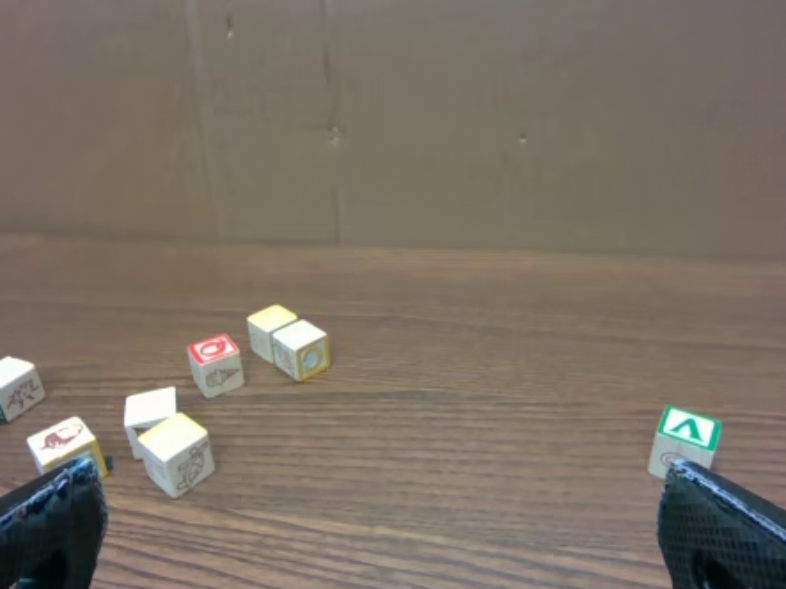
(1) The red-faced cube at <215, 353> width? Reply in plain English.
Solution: The estimated width of the red-faced cube at <215, 353> is 3.4 centimetres.
